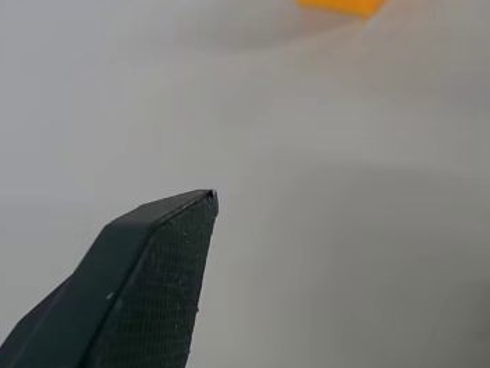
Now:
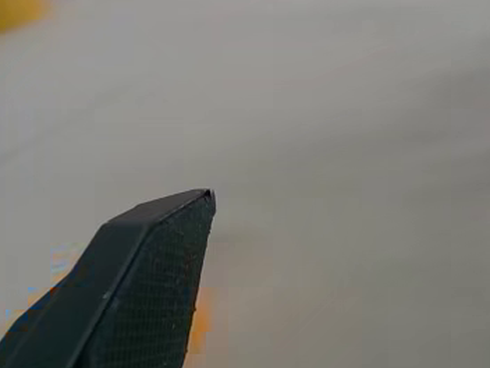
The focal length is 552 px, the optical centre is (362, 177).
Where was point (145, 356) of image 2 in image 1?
on the gripper
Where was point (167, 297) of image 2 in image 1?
on the gripper
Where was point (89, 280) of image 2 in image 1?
on the gripper
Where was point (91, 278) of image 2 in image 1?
on the gripper
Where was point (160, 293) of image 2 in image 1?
on the gripper
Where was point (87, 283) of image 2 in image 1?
on the gripper
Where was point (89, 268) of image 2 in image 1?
on the gripper
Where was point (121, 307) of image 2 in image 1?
on the gripper
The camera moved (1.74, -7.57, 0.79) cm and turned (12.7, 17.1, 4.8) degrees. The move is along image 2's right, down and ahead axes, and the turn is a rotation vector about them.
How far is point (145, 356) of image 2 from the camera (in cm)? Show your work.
In image 1: it moves with the camera, so can't triangulate
Depth ≈ 6.9 cm
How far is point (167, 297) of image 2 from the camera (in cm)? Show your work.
In image 1: it moves with the camera, so can't triangulate
Depth ≈ 7.7 cm
